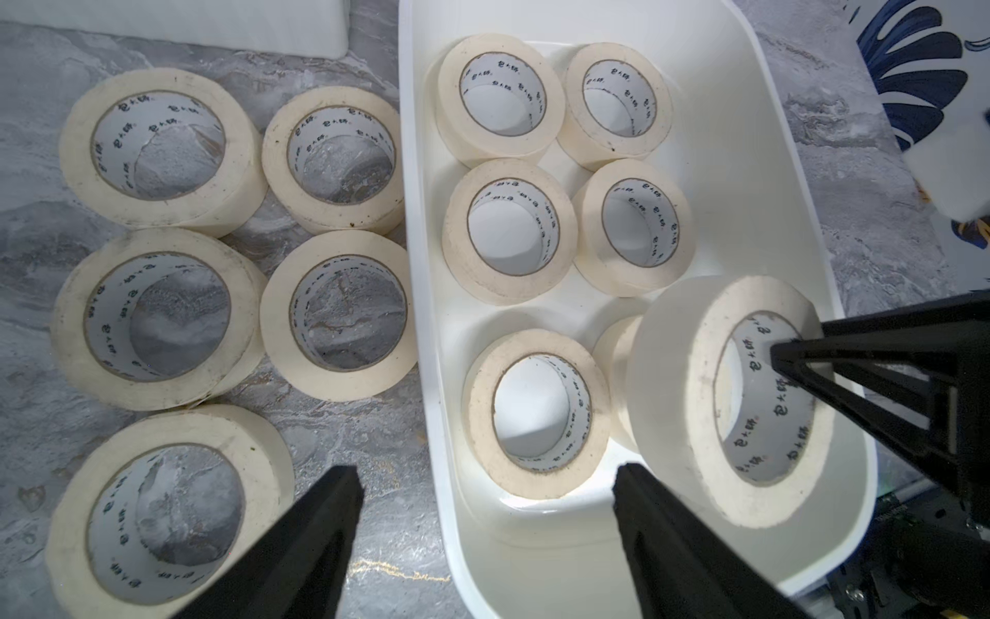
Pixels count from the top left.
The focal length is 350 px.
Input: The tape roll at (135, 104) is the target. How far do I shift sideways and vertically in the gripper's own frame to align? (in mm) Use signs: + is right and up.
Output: (-253, 87)
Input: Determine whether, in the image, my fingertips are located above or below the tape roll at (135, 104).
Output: below
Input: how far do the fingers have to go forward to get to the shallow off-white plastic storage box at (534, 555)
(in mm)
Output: 88
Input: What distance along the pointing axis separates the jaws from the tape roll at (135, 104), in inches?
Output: 8.5
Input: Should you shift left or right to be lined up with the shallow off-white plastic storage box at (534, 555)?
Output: right
